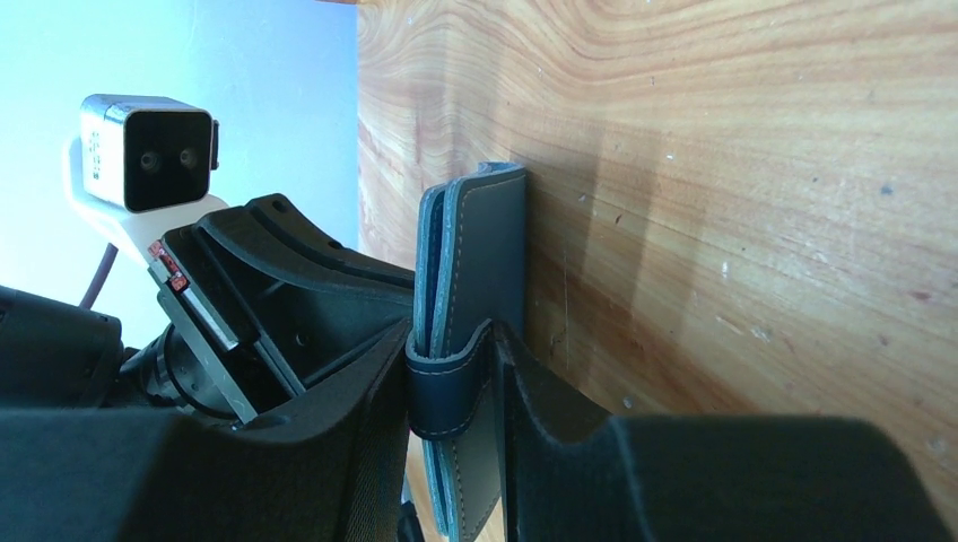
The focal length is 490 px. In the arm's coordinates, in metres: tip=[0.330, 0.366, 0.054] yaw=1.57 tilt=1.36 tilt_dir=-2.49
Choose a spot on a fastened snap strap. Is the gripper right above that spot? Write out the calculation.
Fastened snap strap: at (446, 390)
Where the gripper would land: (549, 328)
Offset right in the image ≈ 0.030 m (as if seen from straight overhead; perspective puts the point's pixel left of the landing spot)
Offset up in the image ≈ -0.011 m
Image right, in the arm's axes = (cos(yaw), sin(yaw)) = (cos(1.57), sin(1.57)) = (0.001, 1.000)
Image up, in the arm's axes = (-sin(yaw), cos(yaw)) = (-1.000, 0.001)
Move = offset right × image right + offset up × image up = 0.030 × (0.001, 1.000) + (-0.011) × (-1.000, 0.001) = (0.011, 0.030) m
New position = tip + move = (0.330, 0.366) + (0.011, 0.030) = (0.341, 0.396) m
Distance to move = √(0.011² + 0.030²) = 0.032 m
Lined up (within 0.02 m)? 0.032 ≥ 0.02, so no
